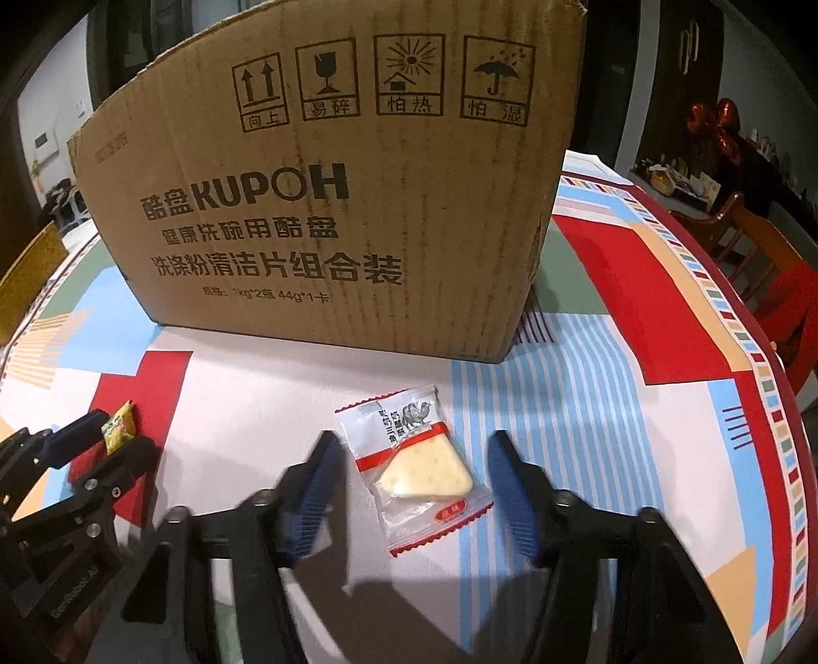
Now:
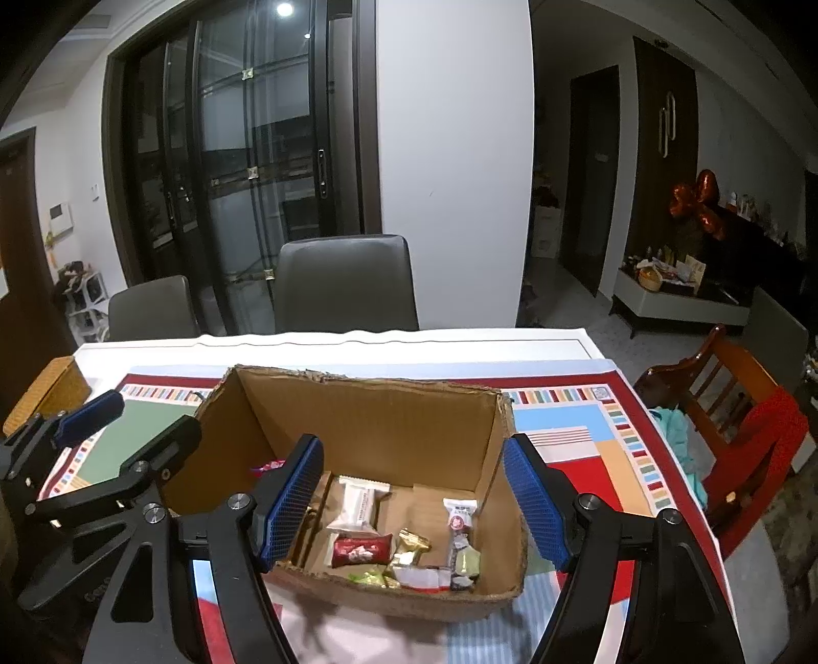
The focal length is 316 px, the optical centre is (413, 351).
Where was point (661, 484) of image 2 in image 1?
[707, 276]
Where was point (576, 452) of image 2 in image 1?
[602, 218]
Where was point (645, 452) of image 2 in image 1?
[681, 245]
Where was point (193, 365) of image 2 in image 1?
hidden
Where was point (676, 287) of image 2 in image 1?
[688, 197]
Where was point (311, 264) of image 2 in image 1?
hidden
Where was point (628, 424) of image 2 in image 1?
[656, 221]
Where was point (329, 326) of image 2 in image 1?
hidden
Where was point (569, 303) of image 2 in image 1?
hidden
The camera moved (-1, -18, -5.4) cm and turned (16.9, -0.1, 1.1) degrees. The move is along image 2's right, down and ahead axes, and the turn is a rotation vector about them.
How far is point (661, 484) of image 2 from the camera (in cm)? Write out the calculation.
Same point in image 1: (707, 276)
Lens distortion: too large to triangulate
Depth ≈ 27.3 cm
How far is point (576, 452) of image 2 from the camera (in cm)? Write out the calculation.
Same point in image 1: (602, 218)
Lens distortion: too large to triangulate
Depth ≈ 33.6 cm
